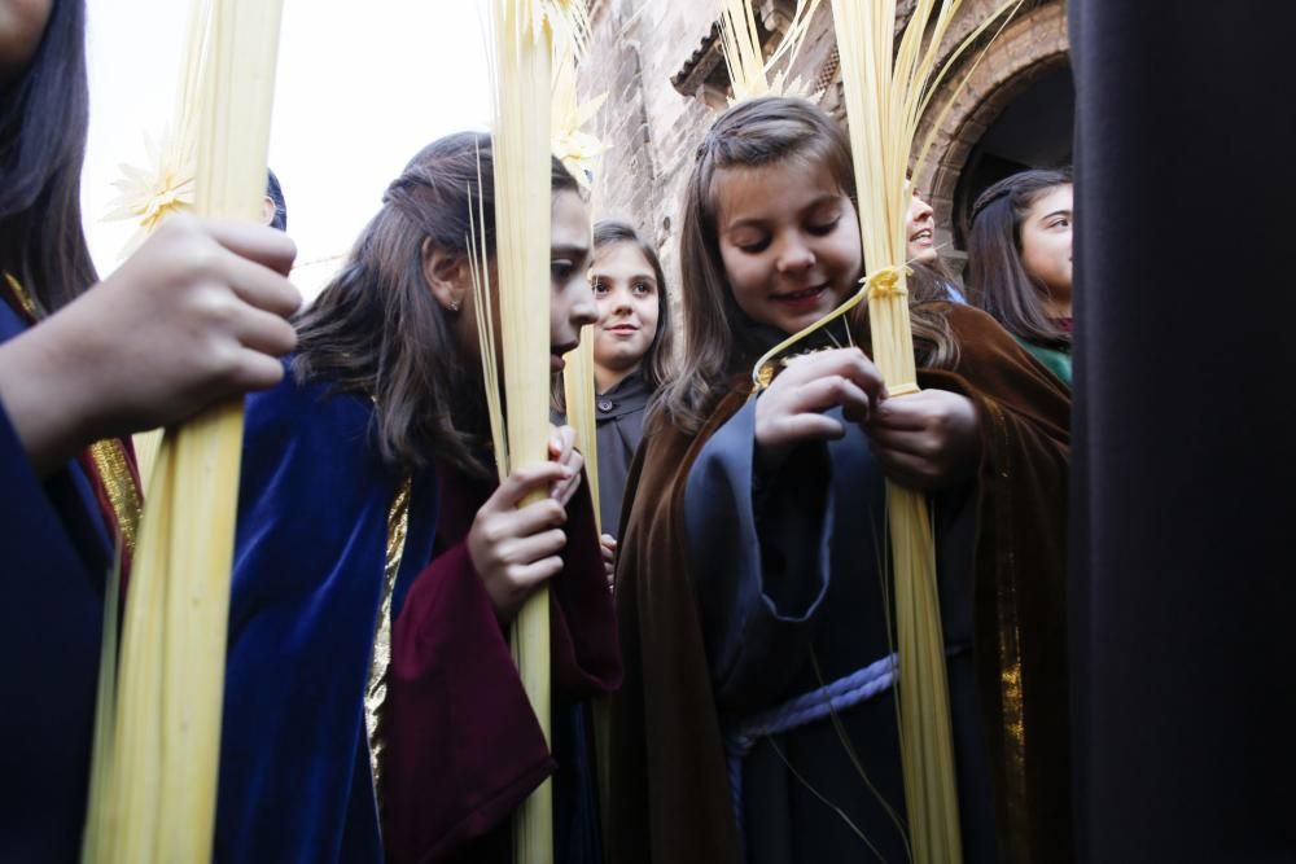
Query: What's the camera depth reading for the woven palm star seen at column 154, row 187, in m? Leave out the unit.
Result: 0.961
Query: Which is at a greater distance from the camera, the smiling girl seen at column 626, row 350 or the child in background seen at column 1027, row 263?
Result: smiling girl
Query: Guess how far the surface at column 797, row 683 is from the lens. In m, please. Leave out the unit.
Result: 0.880
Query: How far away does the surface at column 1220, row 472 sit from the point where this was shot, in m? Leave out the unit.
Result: 0.511
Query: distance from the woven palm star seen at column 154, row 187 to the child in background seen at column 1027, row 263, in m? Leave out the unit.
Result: 0.991
